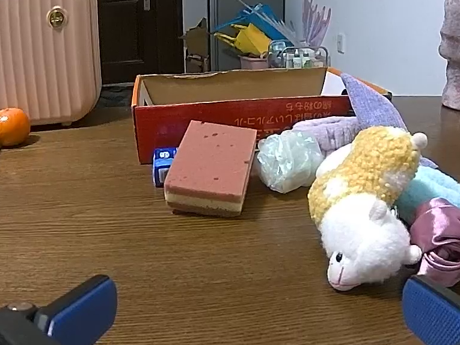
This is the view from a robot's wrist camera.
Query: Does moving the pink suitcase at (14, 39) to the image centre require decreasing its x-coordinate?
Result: No
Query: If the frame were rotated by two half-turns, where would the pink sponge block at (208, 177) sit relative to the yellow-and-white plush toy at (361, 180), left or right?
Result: Left
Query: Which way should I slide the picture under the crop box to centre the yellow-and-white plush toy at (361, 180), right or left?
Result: Left
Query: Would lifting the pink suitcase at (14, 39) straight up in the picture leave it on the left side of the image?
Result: Yes
